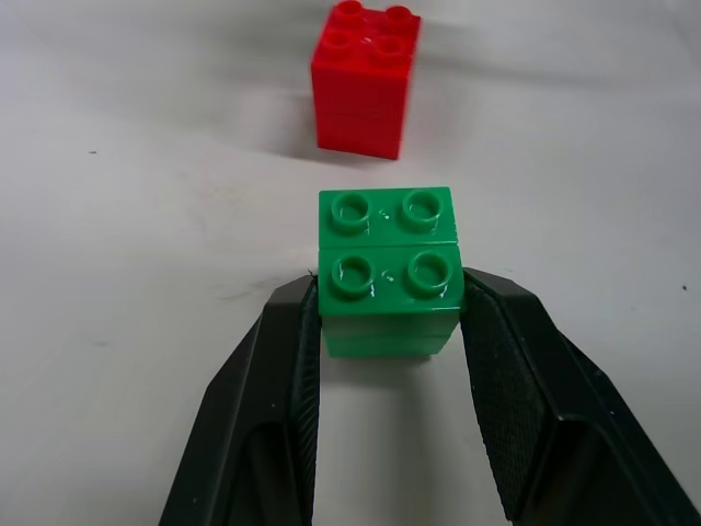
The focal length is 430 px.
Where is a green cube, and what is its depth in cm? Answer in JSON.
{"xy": [390, 267], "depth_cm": 9.4}
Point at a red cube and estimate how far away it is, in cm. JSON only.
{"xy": [366, 48], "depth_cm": 13.6}
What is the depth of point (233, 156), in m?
0.16
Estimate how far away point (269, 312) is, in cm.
7.8
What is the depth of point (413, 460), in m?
0.11
